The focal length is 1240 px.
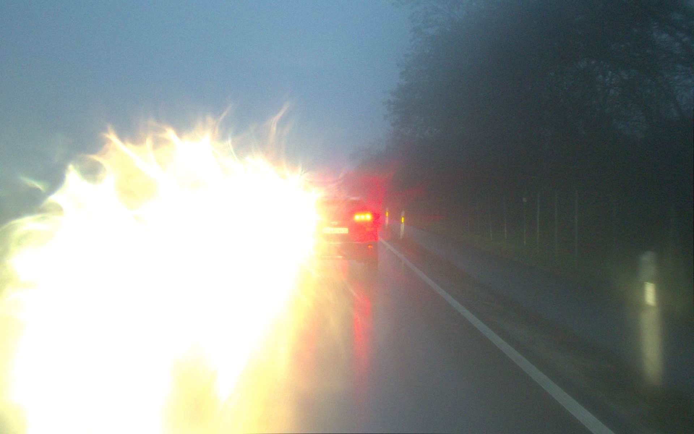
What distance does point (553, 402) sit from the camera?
9.94 meters

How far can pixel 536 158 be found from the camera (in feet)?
165

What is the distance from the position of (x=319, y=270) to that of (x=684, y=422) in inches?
599

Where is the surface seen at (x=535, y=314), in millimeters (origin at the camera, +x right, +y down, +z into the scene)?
(2541, 1342, 16452)

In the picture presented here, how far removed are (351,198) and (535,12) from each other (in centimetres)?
946

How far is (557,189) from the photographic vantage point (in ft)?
151

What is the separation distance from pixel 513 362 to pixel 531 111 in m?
25.4

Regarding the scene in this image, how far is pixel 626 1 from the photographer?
24.0 meters

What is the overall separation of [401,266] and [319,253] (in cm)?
160

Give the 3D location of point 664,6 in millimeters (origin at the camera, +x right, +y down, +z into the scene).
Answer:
(6835, -4366, 26422)

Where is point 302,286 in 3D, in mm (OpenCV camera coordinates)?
(-808, 1414, 23834)

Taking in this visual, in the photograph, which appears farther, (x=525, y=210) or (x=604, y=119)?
(x=525, y=210)

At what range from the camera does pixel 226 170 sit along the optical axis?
3865cm

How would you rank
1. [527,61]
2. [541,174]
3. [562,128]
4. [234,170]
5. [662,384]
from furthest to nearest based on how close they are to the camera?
[541,174] → [562,128] → [234,170] → [527,61] → [662,384]

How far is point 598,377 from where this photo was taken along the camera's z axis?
11.1 m

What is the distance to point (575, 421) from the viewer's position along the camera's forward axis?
29.3ft

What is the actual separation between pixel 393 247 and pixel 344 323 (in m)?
1.73

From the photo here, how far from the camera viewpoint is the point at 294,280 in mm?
23942

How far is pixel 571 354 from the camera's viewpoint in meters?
13.3

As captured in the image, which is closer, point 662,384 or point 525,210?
point 662,384

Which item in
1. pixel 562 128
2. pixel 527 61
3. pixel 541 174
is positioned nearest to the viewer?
pixel 527 61

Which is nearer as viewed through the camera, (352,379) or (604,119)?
(352,379)

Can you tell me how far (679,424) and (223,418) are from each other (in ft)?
10.7
